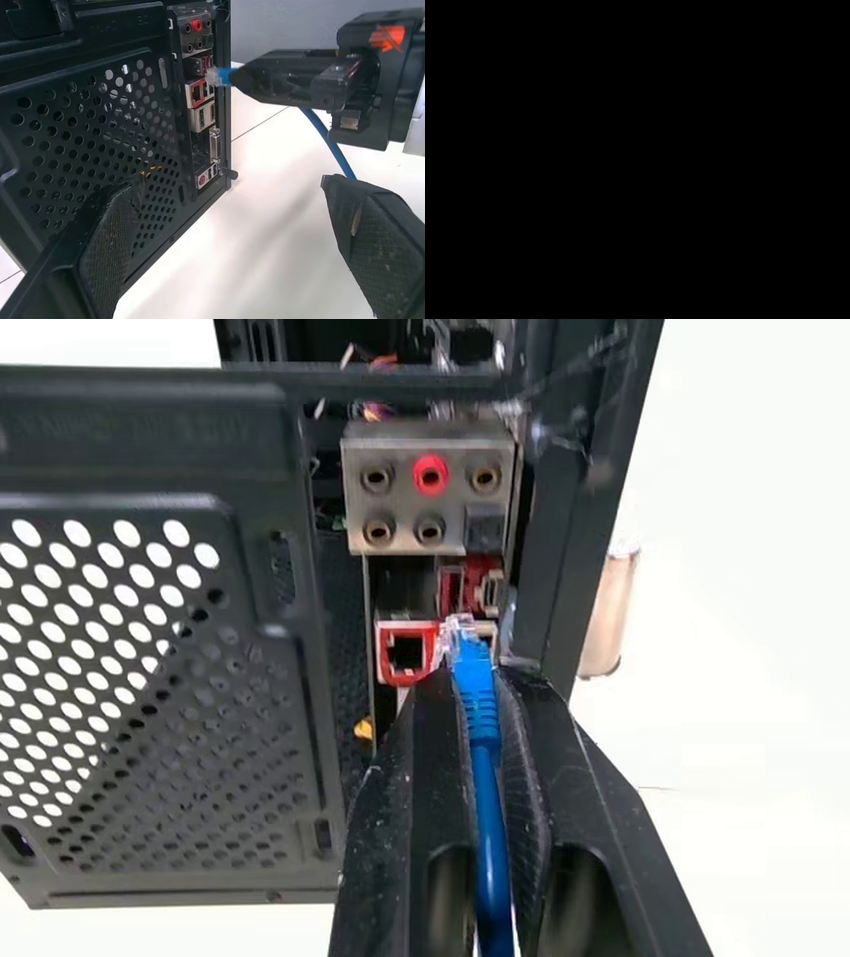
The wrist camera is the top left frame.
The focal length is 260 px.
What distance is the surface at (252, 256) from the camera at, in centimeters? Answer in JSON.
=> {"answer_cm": 23.0}
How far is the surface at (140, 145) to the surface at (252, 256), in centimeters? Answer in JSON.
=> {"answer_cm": 13.8}
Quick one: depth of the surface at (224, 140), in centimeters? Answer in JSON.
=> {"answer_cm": 25.8}
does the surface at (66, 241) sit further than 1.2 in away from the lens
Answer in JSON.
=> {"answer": true}
